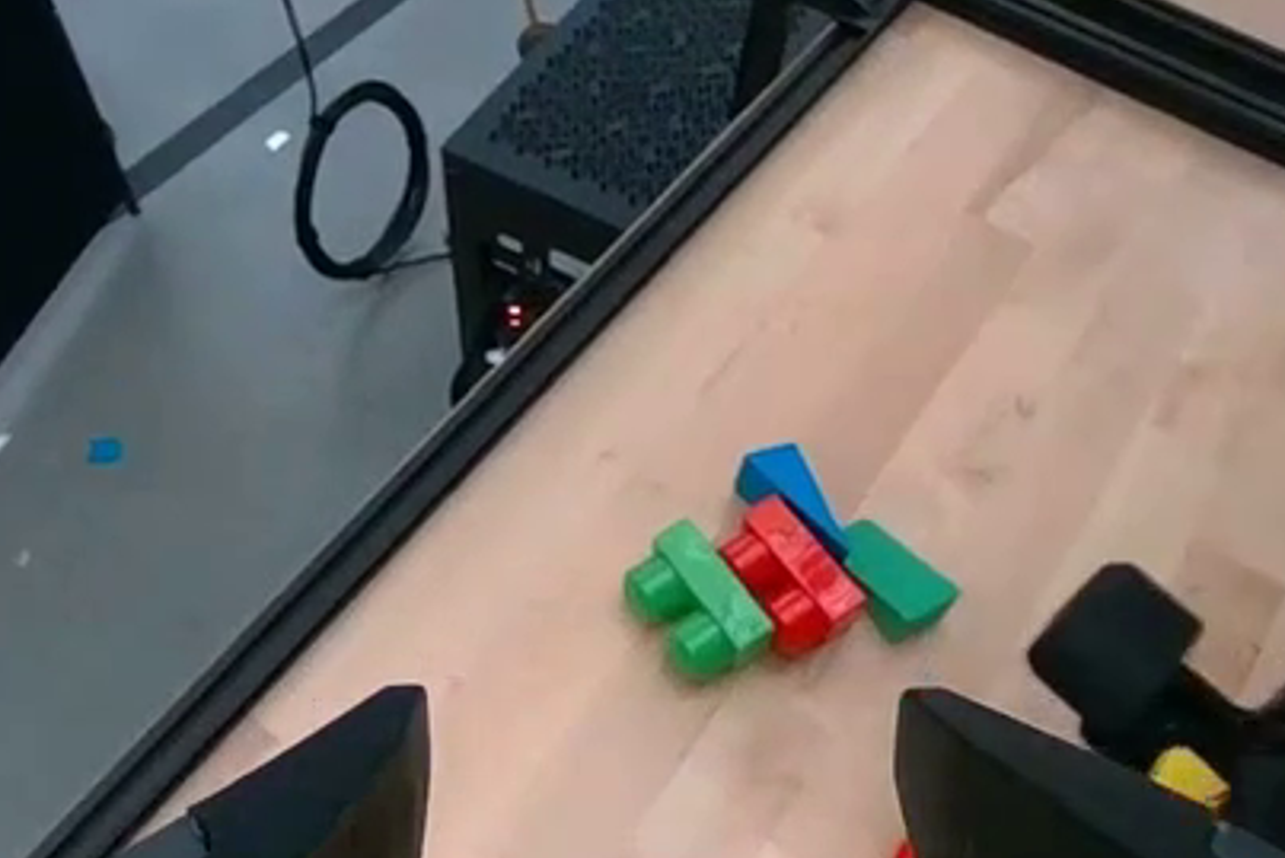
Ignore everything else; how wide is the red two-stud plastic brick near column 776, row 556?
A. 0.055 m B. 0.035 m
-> B
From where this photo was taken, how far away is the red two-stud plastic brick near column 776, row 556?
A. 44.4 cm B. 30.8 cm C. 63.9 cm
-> A
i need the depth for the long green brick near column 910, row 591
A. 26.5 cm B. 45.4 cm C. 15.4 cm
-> B
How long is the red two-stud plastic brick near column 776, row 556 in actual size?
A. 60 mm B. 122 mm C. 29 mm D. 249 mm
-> A
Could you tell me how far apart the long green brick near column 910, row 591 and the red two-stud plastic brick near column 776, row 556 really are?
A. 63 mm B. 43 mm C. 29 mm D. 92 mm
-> A
